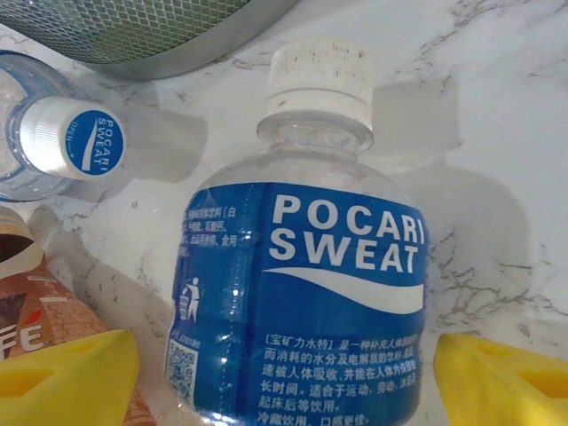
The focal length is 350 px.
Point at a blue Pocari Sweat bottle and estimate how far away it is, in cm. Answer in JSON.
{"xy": [302, 284], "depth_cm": 6.3}
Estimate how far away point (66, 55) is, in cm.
16.1
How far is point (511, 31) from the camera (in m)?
0.112
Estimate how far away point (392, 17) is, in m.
0.127
